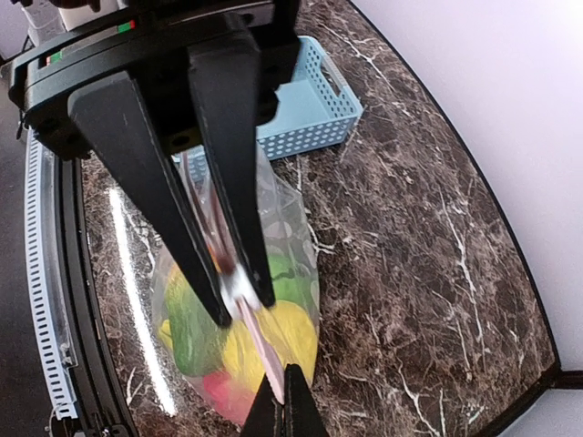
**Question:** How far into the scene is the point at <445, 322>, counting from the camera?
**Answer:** 41.9 centimetres

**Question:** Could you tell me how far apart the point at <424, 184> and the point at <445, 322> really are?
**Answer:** 23.7 centimetres

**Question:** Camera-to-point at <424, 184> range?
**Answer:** 50.6 centimetres

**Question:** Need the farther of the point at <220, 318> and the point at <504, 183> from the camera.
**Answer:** The point at <504, 183>

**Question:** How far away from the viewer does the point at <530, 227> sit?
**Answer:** 46.6 centimetres

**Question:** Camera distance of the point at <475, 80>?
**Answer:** 49.0 centimetres

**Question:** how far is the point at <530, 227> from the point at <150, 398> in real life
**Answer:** 69.8 centimetres

